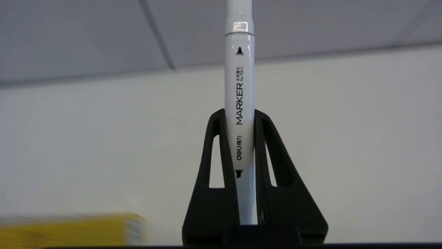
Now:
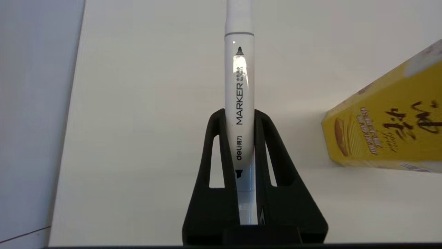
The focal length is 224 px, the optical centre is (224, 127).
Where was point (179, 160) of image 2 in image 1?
out of view
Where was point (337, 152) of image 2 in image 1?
out of view
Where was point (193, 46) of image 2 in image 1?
[22, 172]
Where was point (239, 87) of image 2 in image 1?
moved
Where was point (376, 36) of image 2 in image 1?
[149, 157]
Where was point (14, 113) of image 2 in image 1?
out of view
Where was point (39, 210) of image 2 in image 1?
out of view
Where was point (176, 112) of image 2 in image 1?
out of view
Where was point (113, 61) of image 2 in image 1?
out of view
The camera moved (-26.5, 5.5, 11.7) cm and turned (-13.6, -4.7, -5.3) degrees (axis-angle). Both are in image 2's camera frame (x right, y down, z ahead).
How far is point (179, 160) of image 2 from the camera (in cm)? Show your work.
Match in image 1: out of view, so can't triangulate
Depth ≈ 25.5 cm
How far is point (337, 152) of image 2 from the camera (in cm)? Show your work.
Match in image 1: out of view, so can't triangulate
Depth ≈ 20.7 cm
